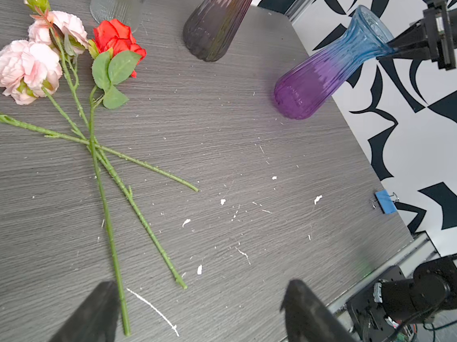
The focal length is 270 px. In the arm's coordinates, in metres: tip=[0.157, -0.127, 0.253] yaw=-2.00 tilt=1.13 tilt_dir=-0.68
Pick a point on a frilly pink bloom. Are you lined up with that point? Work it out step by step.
Frilly pink bloom: pixel (28, 69)
Spot straight below the gripper: (83, 328)
Error right in the picture ≈ -0.124 m
Error up in the picture ≈ 0.241 m
Picture right, in the arm's axes = (cos(yaw), sin(yaw)) = (cos(-2.00), sin(-2.00)) = (-0.416, -0.909)
Picture up, in the arm's axes = (-sin(yaw), cos(yaw)) = (0.909, -0.416)
Move = error right × picture right + error up × picture up = -0.124 × (-0.416, -0.909) + 0.241 × (0.909, -0.416) = (0.271, 0.012) m
Goal = tip + move = (0.157, -0.127) + (0.271, 0.012) = (0.428, -0.115) m
Length of the move = √(0.271² + 0.012²) = 0.271 m
Lined up (within 0.02 m)? 0.271 ≥ 0.02, so no
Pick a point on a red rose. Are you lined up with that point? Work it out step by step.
Red rose: pixel (114, 37)
Spot straight below the gripper: (83, 328)
Error right in the picture ≈ -0.041 m (measured parallel to the ground, though from here the point appears right of the landing spot)
Error up in the picture ≈ 0.335 m
Picture right, in the arm's axes = (cos(yaw), sin(yaw)) = (cos(-2.00), sin(-2.00)) = (-0.416, -0.909)
Picture up, in the arm's axes = (-sin(yaw), cos(yaw)) = (0.909, -0.416)
Move = error right × picture right + error up × picture up = -0.041 × (-0.416, -0.909) + 0.335 × (0.909, -0.416) = (0.322, -0.102) m
Goal = tip + move = (0.157, -0.127) + (0.322, -0.102) = (0.479, -0.229) m
Length of the move = √(0.322² + (-0.102)²) = 0.338 m
Lined up (within 0.02 m)? 0.338 ≥ 0.02, so no
